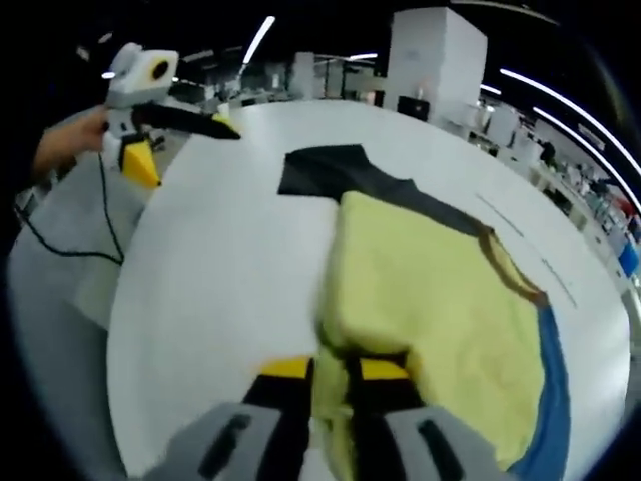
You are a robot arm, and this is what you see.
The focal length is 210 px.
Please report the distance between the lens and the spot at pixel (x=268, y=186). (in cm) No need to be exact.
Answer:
Roughly 28 centimeters.
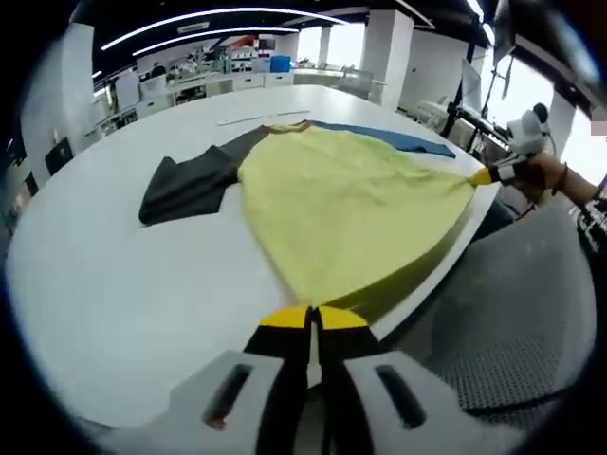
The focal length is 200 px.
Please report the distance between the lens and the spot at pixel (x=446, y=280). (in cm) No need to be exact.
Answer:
Roughly 19 centimeters.
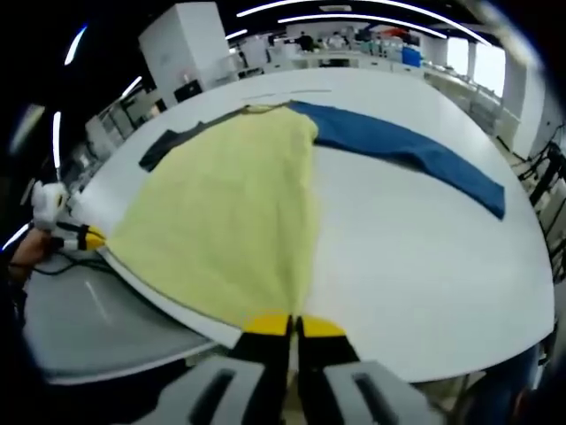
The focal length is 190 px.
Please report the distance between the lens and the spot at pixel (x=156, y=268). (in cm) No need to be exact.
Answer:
Roughly 17 centimeters.
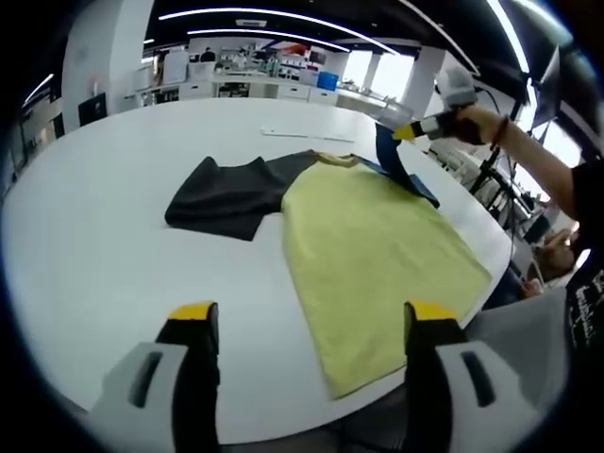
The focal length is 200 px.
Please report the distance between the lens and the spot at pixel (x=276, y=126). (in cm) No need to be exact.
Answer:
Roughly 56 centimeters.
